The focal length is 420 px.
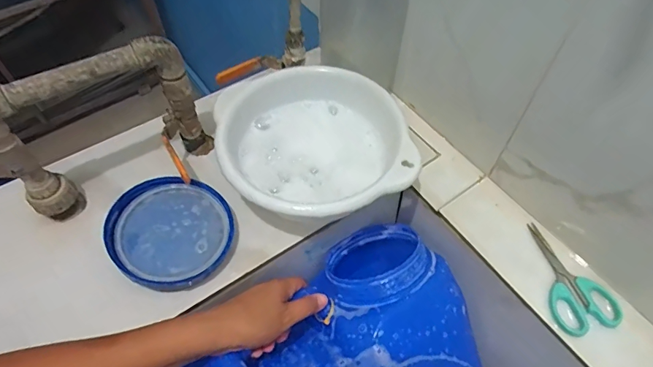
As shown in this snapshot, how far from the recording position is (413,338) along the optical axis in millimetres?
425

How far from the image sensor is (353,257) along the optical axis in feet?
1.812

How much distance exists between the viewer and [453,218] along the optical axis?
1.613 feet

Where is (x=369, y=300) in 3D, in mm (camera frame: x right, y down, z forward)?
(46, 124, 447)

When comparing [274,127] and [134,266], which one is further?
[274,127]

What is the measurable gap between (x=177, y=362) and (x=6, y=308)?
10.44 inches

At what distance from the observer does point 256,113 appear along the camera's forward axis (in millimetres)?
513

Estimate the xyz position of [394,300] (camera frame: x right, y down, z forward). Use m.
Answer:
(0.070, 0.122, 0.437)

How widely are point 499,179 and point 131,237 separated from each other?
428 mm

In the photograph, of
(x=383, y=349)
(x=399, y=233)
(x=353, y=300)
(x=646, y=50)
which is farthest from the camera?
(x=399, y=233)

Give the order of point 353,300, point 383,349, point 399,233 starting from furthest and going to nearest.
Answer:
point 399,233 > point 353,300 > point 383,349

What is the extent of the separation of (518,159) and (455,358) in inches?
8.96

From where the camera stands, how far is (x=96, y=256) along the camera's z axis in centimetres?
49.5

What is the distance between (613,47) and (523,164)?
0.158 meters

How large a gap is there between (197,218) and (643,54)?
0.433 m

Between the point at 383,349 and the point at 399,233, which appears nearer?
the point at 383,349

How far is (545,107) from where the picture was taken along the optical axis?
0.409 m

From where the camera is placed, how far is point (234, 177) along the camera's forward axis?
410 mm

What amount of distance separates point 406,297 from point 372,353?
0.212 feet

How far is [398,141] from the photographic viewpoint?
0.453 metres

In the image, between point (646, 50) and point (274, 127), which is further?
point (274, 127)

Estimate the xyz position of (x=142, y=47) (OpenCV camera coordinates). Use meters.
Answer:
(-0.182, -0.134, 0.416)

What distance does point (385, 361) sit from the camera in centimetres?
41.0
